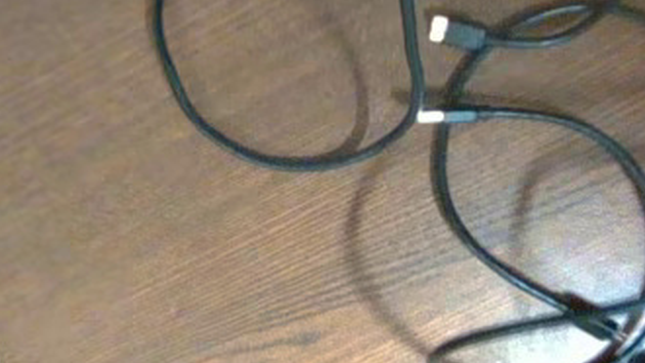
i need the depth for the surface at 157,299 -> 14.2 in
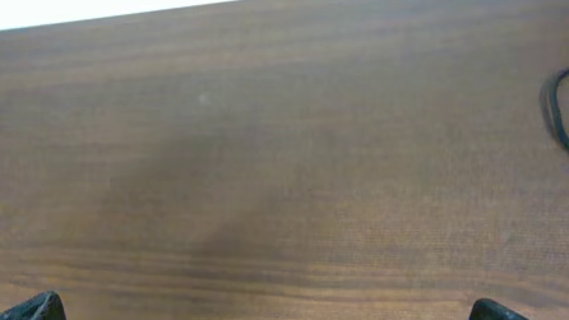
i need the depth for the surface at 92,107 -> 19.2 in
